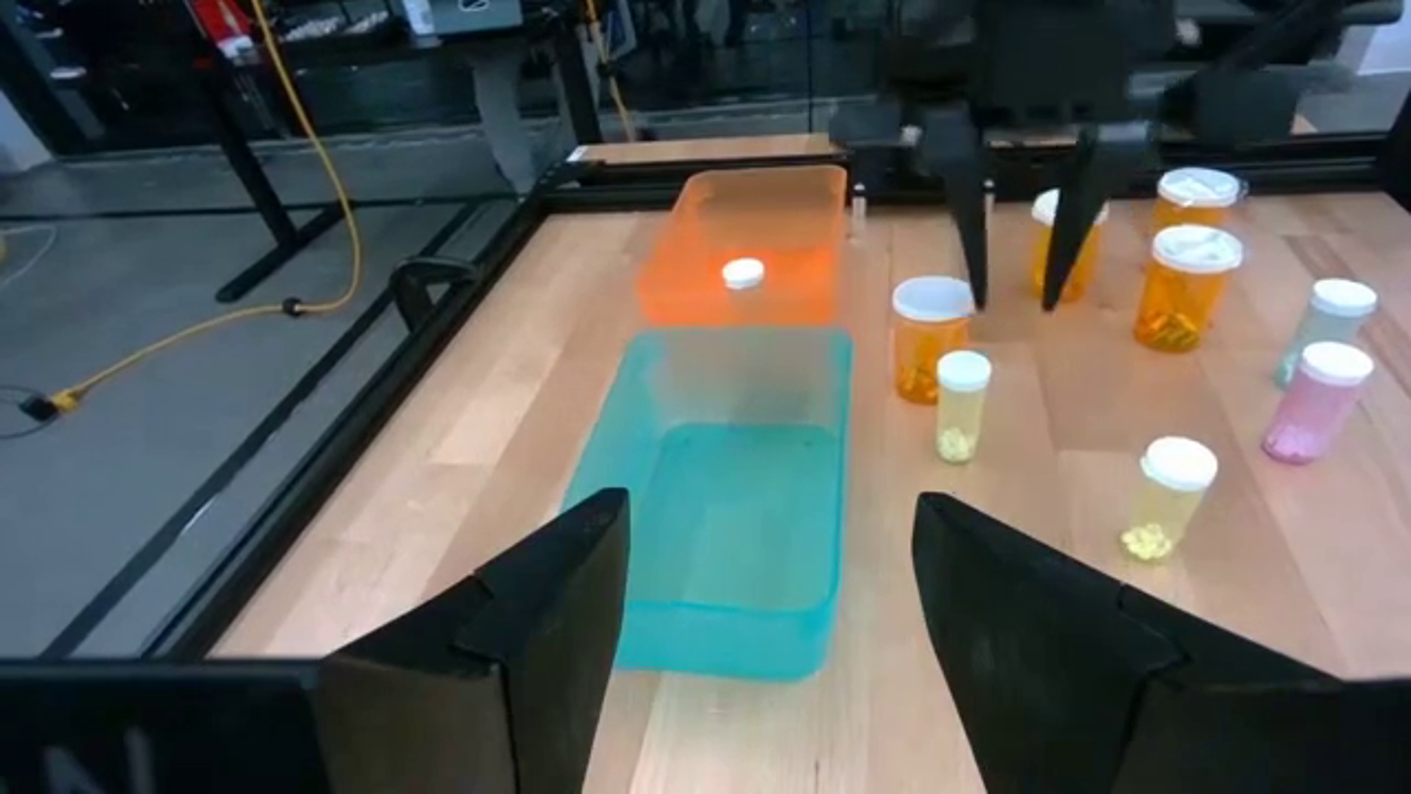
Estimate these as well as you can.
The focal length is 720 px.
From the camera, how far is the orange bin at [757, 212], in centimetres? Return JSON. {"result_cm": 54.5}
Check the length of the pink-tinted bottle at [1334, 365]. Report lengths in centimetres. Return JSON. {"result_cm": 6.5}
Before I do anything, I need to know how wide the teal bin at [717, 440] is. Report lengths in centimetres. Return JSON. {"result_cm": 14.3}
